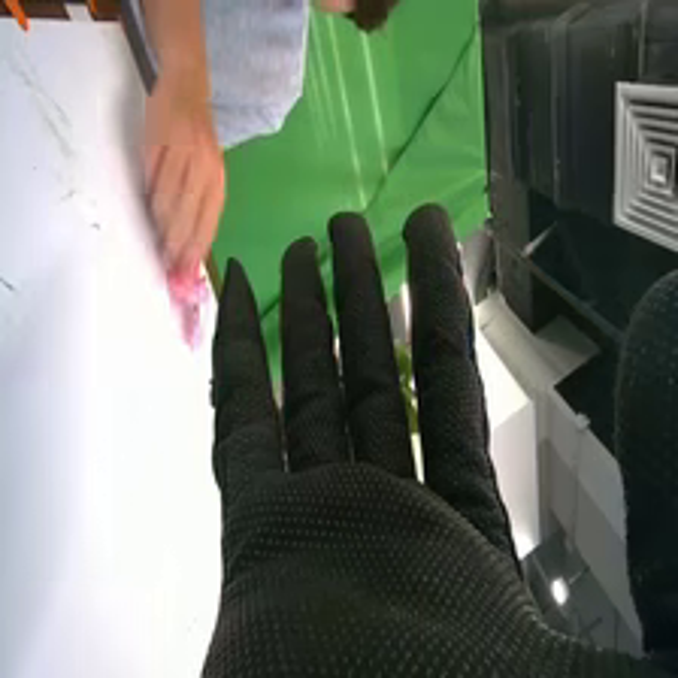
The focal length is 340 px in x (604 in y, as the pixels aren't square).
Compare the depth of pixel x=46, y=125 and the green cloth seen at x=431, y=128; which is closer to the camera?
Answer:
Pixel x=46, y=125.
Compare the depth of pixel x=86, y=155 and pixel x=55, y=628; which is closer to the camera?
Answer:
Pixel x=55, y=628.
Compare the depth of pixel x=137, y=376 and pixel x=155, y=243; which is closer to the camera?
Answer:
Pixel x=137, y=376.
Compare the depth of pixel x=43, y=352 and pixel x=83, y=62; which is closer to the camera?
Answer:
Pixel x=43, y=352.
